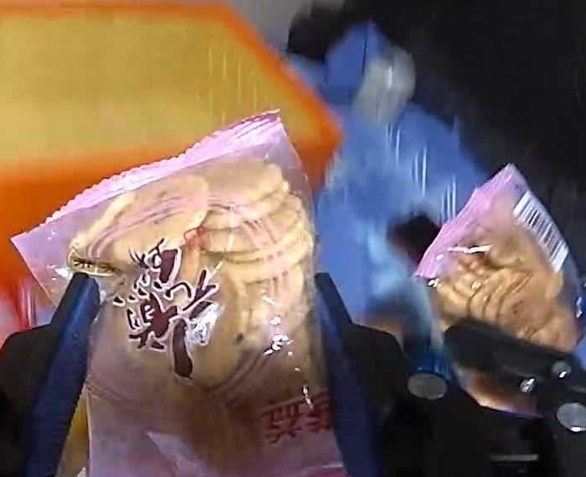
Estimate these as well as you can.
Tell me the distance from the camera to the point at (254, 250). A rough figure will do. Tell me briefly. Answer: About 5 inches.
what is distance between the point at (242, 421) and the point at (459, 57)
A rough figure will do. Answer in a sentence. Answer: I get 25 inches.
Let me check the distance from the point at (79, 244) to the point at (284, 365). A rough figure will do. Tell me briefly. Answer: Somewhere around 2 inches.
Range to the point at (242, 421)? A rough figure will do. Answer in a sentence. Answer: It's 4 inches away.
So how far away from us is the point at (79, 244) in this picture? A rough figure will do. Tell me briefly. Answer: Somewhere near 5 inches.
